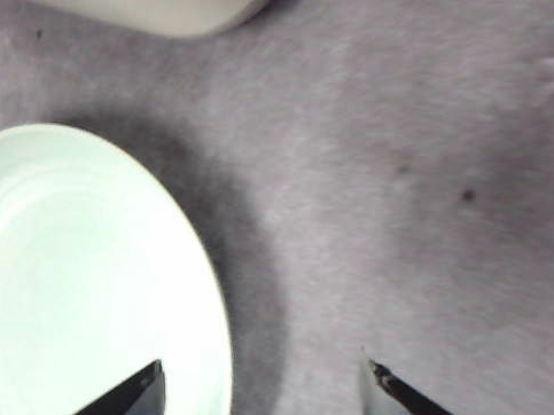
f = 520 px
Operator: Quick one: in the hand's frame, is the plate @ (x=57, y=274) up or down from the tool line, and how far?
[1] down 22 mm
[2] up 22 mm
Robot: 1
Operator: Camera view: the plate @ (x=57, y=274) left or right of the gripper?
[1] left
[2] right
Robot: 1
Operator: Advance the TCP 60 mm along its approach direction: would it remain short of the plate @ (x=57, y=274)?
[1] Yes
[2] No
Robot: 1
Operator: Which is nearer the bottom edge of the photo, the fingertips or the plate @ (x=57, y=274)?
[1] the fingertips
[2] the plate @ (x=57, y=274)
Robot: 1
